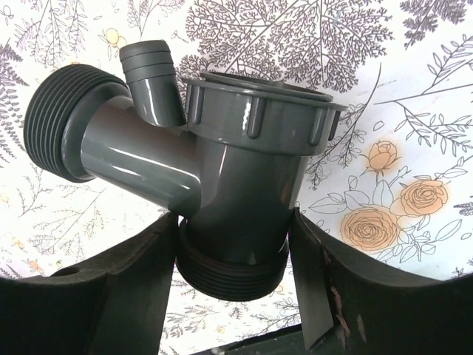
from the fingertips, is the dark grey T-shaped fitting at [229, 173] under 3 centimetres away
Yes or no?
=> no
